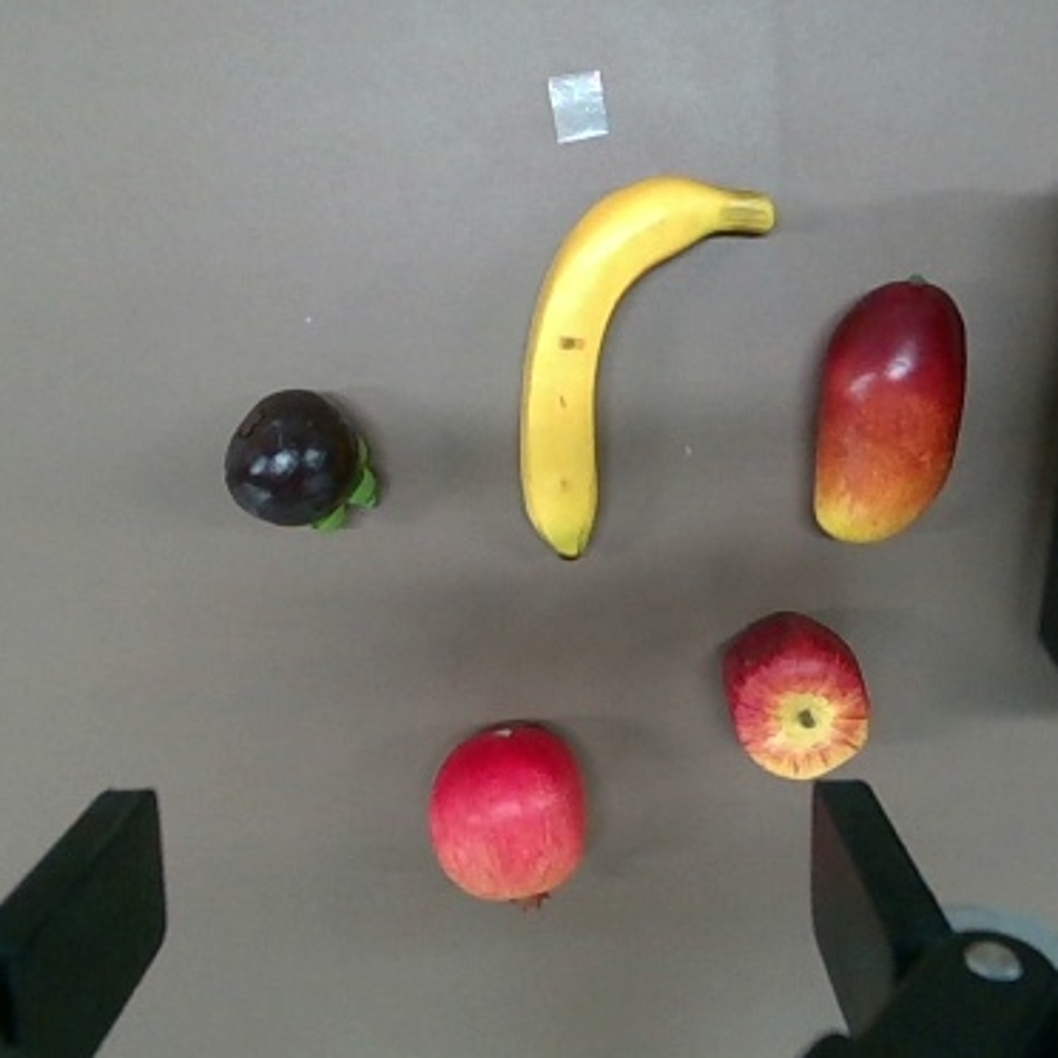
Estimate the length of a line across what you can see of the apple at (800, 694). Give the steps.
Physical span ≈ 6.2 cm
Opposite edges: (729, 712), (862, 679)
Apparent span = sqrt((862 - 729)^2 + (712 - 679)^2) = 137 px
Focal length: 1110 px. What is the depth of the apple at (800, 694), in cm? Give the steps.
Depth = focal length * physical span / apparent span = 1110 * 6.2 / 137 = 50.2 cm
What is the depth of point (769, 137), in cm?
51.0
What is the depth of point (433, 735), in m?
0.566
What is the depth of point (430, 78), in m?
0.510
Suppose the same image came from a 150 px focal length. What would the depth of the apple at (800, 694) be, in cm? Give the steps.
Depth = focal length * physical span / apparent span = 150 * 6.2 / 137 = 6.8 cm
